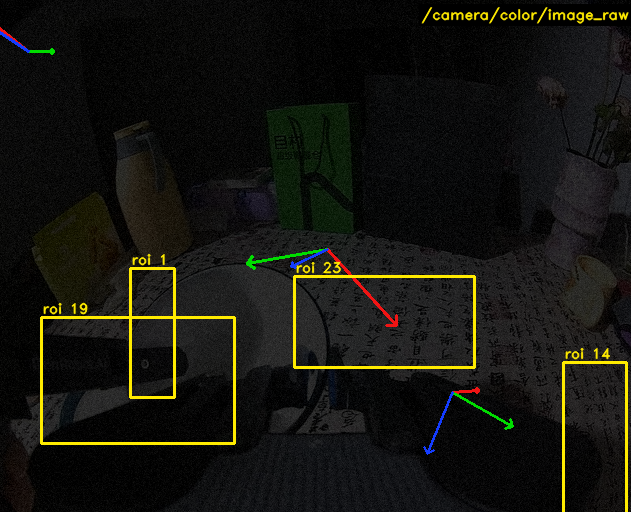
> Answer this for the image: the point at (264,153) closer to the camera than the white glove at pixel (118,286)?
no
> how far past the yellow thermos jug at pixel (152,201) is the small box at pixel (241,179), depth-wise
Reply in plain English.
It's 115mm farther away.
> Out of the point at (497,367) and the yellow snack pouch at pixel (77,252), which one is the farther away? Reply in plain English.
My answer is the yellow snack pouch at pixel (77,252).
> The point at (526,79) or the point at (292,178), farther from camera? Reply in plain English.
the point at (526,79)
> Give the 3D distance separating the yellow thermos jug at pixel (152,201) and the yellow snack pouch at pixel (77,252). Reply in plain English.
Approximately 209mm.
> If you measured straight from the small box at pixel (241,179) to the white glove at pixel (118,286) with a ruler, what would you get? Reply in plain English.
I get 375mm.
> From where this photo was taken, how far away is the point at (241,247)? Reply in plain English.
About 643mm from the camera.
